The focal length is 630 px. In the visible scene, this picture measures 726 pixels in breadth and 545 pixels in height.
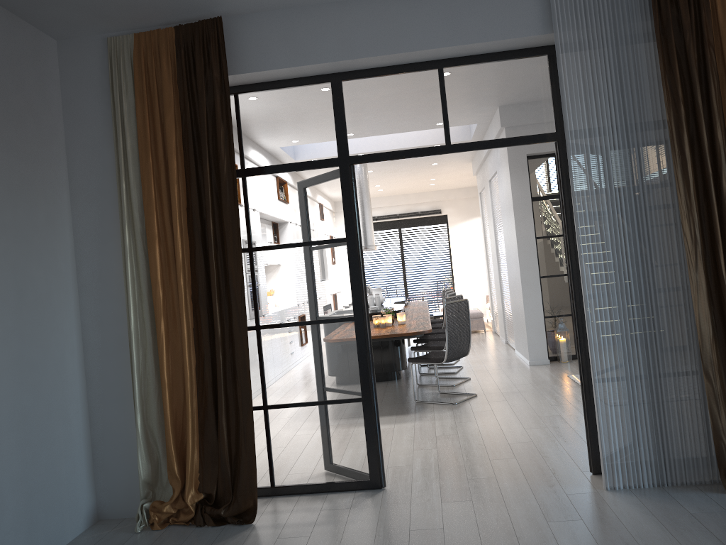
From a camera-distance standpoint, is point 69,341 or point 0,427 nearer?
point 0,427

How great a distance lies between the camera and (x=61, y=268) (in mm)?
3855

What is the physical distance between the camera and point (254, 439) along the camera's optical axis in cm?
366

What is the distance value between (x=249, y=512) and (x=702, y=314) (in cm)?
281

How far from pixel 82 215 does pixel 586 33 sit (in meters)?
3.30

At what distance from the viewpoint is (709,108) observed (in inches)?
141

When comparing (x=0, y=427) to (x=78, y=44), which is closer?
(x=0, y=427)

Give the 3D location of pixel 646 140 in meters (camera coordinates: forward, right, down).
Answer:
(3.68, 1.66, -0.67)

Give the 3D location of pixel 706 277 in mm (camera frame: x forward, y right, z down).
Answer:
(3536, 1932, 119)

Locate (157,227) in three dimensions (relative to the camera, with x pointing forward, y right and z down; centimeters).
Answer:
(388, -127, -18)

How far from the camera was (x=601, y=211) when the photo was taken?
367 cm

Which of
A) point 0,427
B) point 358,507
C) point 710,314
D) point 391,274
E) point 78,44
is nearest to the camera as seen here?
point 0,427

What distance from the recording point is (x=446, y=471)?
4243 millimetres

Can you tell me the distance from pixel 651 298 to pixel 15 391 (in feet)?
11.7

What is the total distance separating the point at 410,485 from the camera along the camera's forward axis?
13.2 ft

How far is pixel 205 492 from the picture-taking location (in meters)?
3.75

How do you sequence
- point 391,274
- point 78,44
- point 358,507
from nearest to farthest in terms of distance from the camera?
point 358,507
point 78,44
point 391,274

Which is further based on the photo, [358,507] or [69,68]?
[69,68]

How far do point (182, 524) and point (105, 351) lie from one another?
1162mm

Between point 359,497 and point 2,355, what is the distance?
2.19 m

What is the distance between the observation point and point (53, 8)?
3.61 meters

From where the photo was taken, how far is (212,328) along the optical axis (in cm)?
384

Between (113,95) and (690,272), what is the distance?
3612 millimetres
